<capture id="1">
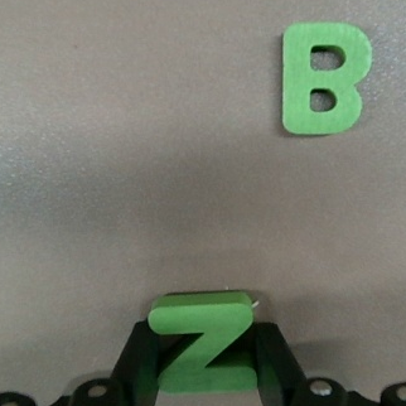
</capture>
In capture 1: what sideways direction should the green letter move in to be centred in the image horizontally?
left
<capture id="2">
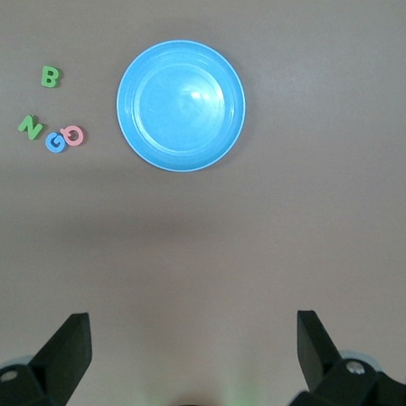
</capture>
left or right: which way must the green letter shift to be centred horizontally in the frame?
right
